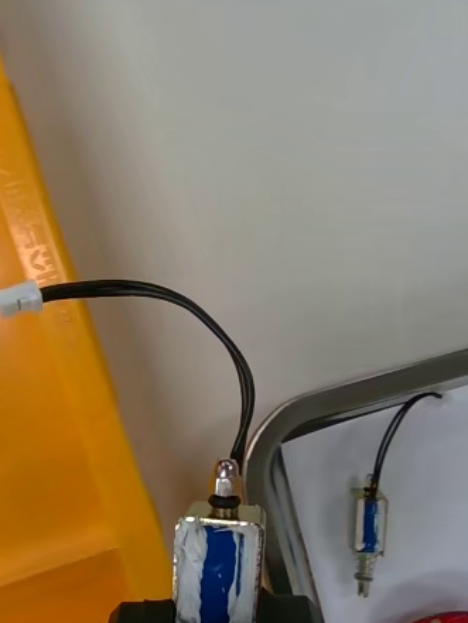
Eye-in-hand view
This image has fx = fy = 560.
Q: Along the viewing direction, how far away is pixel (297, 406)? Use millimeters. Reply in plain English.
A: Depth: 245mm.
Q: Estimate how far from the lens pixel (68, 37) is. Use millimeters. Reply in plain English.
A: Its depth is about 263mm.
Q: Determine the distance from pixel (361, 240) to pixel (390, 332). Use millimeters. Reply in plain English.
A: I get 48mm.
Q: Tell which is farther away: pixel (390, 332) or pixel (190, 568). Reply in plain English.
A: Looks like pixel (390, 332).
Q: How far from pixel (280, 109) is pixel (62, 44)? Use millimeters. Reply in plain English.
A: Straight line: 106mm.
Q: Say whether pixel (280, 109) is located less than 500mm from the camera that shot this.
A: Yep.
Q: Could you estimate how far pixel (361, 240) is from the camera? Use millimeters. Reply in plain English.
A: 279mm or so.
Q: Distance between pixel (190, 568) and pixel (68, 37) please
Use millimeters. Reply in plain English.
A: I get 250mm.
